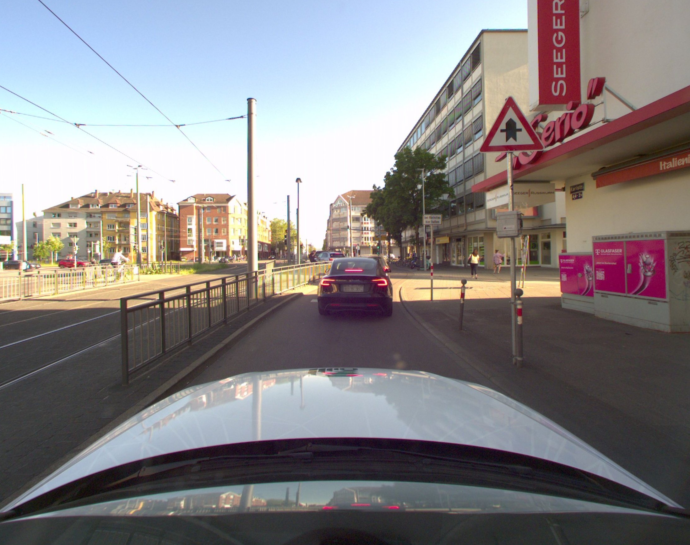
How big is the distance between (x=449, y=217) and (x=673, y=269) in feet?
94.4

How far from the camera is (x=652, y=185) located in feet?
20.0

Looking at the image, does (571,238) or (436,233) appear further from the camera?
(436,233)

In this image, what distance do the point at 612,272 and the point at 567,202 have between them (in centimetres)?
245

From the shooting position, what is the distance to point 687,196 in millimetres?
5580

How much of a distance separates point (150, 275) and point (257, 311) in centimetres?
1743

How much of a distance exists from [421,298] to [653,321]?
17.3 feet

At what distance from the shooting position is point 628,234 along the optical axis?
6.09 metres

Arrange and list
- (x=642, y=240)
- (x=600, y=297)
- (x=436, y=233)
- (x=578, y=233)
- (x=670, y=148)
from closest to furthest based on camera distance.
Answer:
(x=670, y=148) < (x=642, y=240) < (x=600, y=297) < (x=578, y=233) < (x=436, y=233)

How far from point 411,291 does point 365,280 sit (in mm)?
5298

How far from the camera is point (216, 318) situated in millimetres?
6064

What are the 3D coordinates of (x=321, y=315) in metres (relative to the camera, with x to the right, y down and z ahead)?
(-0.60, 1.02, 7.56)

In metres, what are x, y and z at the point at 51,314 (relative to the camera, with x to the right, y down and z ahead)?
(-7.33, 1.04, 7.28)

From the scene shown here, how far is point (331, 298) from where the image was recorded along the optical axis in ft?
23.1

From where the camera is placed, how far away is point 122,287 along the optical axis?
13639mm

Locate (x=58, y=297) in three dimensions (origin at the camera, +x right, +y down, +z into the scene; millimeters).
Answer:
(-10083, 867, 10234)

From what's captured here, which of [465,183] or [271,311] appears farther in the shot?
[465,183]

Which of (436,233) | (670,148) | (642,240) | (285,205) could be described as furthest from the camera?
(436,233)

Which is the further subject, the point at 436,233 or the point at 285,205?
the point at 436,233

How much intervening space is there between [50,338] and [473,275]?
18.6 metres

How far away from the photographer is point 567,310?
766 cm

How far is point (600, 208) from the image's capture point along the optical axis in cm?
723

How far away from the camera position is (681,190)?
5.66 meters
